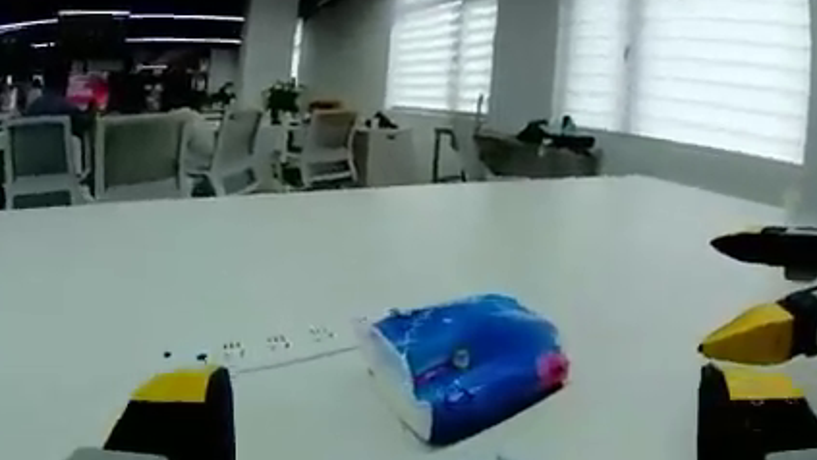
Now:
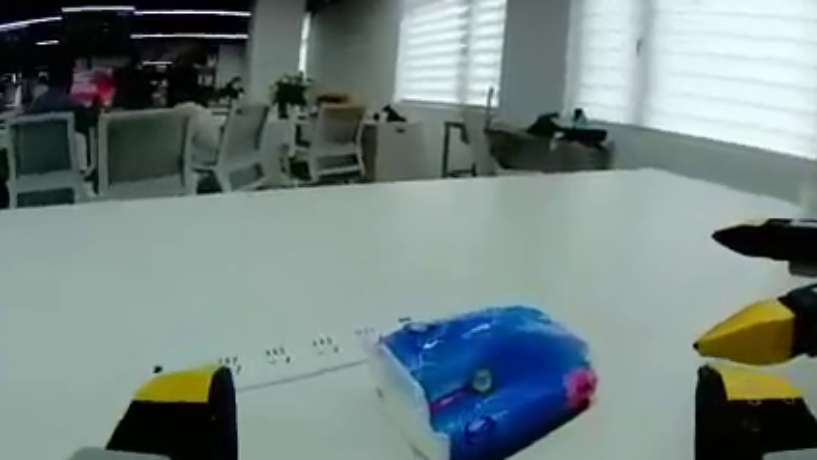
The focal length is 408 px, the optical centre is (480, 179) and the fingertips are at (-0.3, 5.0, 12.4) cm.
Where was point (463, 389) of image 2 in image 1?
[445, 364]
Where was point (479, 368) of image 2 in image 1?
[459, 347]
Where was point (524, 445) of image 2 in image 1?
[502, 418]
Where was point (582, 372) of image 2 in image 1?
[553, 354]
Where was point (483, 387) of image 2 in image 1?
[462, 364]
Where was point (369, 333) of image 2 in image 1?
[362, 321]
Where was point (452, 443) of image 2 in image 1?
[434, 410]
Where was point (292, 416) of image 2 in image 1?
[290, 395]
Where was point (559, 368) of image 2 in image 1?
[530, 349]
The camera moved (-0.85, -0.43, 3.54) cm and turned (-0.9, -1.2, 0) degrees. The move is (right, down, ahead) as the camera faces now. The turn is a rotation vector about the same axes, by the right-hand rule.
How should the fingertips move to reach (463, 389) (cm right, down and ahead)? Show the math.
Match in image 1: (445, 364)
Lens distortion: too large to triangulate
Estimated depth ~ 21.6 cm
Right of the camera ~ -1.0 cm
Down from the camera ~ 12.2 cm
From the fingertips = (right, down, depth) - fingertips = (-1.0, 12.2, 21.6) - (-0.3, 5.0, 12.4) = (-0.7, 7.2, 9.2) cm
Between the fingers? no
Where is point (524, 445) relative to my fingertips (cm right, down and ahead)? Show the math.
Match in image 1: (502, 418)
Lens distortion: too large to triangulate
Estimated depth ~ 21.9 cm
Right of the camera ~ 2.8 cm
Down from the camera ~ 16.9 cm
From the fingertips = (right, down, depth) - fingertips = (2.8, 16.9, 21.9) - (-0.3, 5.0, 12.4) = (3.1, 11.9, 9.5) cm
Between the fingers? no
